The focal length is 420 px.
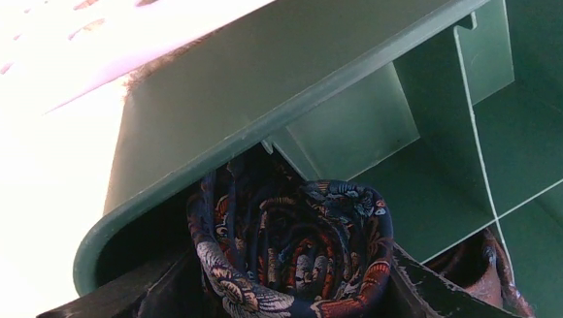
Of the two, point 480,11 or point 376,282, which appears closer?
point 376,282

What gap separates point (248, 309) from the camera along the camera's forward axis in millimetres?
92

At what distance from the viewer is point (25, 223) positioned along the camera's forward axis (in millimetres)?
195

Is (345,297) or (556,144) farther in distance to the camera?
(556,144)

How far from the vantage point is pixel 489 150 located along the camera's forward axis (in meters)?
0.192

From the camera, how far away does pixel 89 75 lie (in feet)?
0.263

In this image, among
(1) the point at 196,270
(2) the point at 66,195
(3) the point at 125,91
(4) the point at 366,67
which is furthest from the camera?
(2) the point at 66,195

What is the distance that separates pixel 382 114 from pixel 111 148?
0.126 metres

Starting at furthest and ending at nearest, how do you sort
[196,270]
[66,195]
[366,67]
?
[66,195], [196,270], [366,67]

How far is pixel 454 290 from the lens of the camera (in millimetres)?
85

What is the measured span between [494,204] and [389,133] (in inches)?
2.48

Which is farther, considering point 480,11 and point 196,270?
point 480,11

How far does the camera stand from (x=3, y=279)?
212mm

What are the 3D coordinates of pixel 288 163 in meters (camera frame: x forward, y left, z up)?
(0.134, -0.003, -0.001)

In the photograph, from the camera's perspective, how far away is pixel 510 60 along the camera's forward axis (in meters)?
0.202

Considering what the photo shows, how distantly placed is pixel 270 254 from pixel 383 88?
110 mm

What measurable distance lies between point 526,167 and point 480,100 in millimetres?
48

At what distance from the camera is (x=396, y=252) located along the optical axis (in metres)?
0.108

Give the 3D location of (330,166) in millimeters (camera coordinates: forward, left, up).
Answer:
(219, -26, -4)

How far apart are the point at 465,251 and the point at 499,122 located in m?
0.066

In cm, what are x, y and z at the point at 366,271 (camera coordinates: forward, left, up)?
(10.2, -2.1, -2.8)

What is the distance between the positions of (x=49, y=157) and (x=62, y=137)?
1.2cm

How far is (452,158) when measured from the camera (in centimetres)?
18.1
